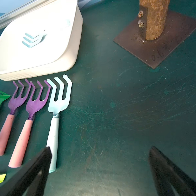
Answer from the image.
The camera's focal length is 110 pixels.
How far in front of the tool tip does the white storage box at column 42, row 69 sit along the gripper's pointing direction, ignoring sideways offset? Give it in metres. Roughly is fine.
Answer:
It's 0.24 metres.
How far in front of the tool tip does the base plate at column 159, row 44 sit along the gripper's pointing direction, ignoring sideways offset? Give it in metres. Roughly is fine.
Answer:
It's 0.22 metres.
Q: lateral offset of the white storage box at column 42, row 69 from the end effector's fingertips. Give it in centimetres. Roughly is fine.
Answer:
Maybe 16 centimetres left.
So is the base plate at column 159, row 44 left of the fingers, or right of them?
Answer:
Going by the photo, right.
